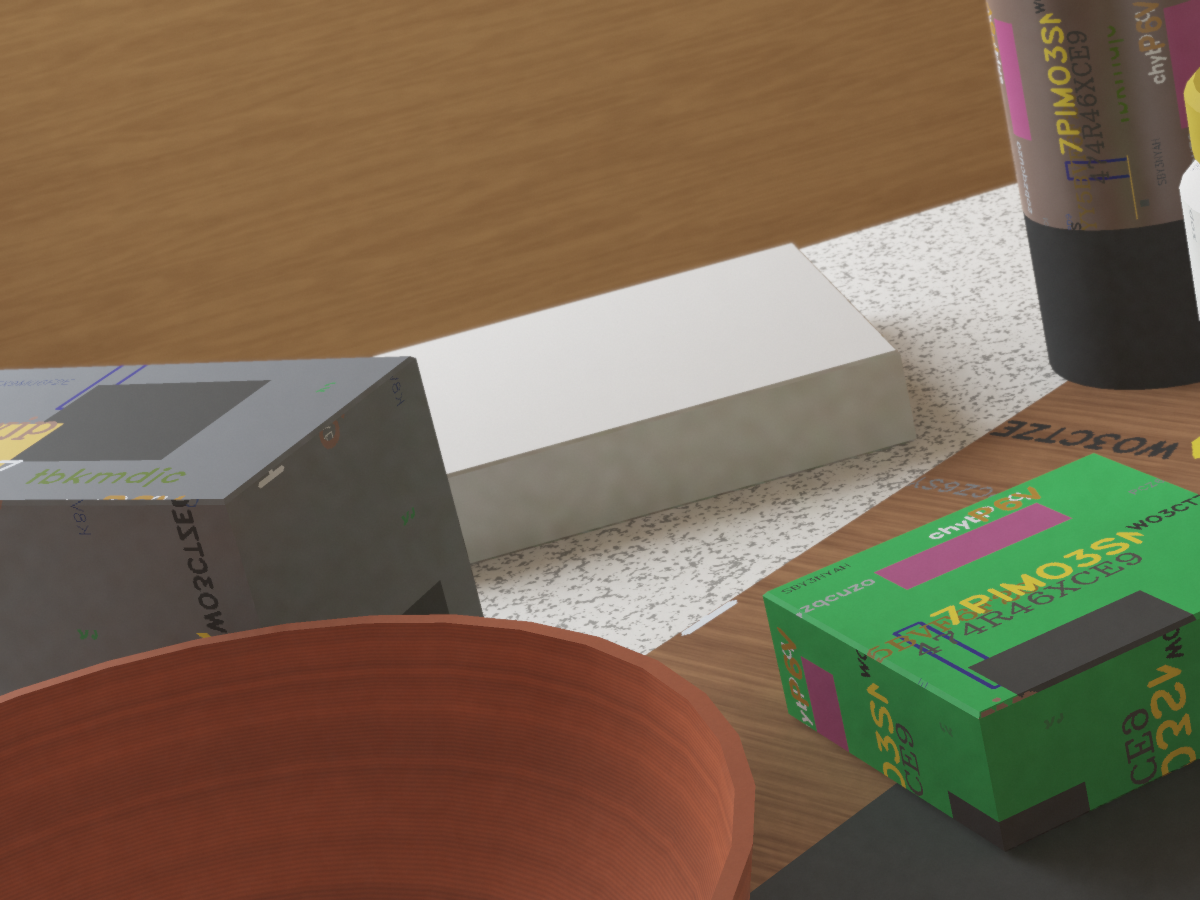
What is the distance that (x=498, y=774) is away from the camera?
0.466 meters

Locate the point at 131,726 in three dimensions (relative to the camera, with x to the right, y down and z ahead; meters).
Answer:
(-0.082, 0.048, 0.486)

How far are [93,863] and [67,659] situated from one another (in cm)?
6.0

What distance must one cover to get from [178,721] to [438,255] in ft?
7.717

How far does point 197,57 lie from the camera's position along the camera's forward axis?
271.0 cm

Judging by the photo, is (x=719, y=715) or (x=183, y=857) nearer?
(x=719, y=715)

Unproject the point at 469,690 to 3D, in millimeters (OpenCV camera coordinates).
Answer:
(-22, 41, 470)

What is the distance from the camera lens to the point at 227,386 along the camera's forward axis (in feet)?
1.818

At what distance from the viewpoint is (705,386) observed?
0.649m

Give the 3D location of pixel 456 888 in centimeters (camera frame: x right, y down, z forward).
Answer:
(-2.4, 7.3, 46.4)

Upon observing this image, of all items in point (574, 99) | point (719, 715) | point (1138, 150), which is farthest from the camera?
point (574, 99)

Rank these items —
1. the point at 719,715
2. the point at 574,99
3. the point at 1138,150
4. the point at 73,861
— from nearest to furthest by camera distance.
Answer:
the point at 719,715
the point at 73,861
the point at 1138,150
the point at 574,99

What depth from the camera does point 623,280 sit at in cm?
287.4

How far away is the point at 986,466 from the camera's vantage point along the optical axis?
627mm

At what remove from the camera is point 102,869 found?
481mm

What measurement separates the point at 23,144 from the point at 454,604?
223.3cm

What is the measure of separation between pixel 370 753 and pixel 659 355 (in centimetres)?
21.8

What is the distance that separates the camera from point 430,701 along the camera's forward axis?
0.475 meters

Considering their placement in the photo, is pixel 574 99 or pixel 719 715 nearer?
pixel 719 715

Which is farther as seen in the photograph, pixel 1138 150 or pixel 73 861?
pixel 1138 150

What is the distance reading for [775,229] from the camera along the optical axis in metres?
2.891

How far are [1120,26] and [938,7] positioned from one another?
2.279 metres

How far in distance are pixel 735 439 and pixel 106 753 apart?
20.4 centimetres
